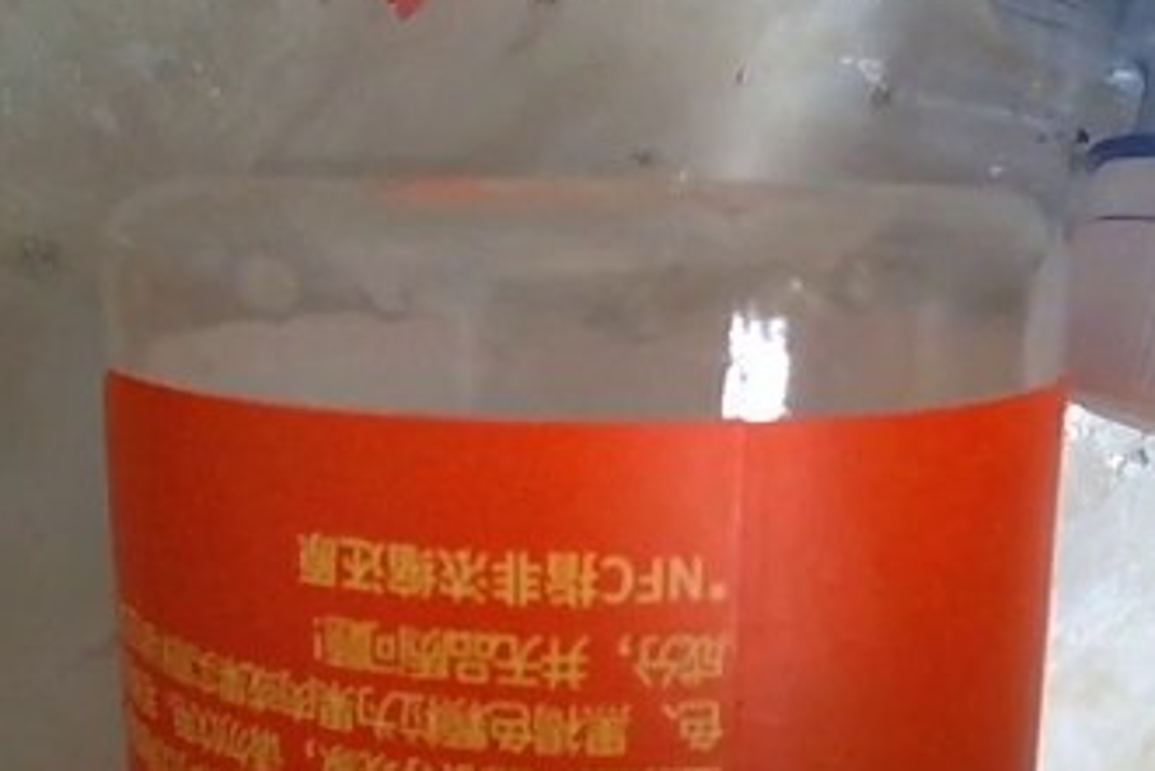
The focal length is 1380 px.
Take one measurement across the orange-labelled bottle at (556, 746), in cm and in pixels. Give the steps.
Real span ≈ 5.0 cm
Edges: (130, 746), (1038, 746)
Span in the image = 1038 - 130 = 908 px
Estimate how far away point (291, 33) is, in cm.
11.2
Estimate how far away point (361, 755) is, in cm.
6.3
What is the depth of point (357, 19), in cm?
11.3
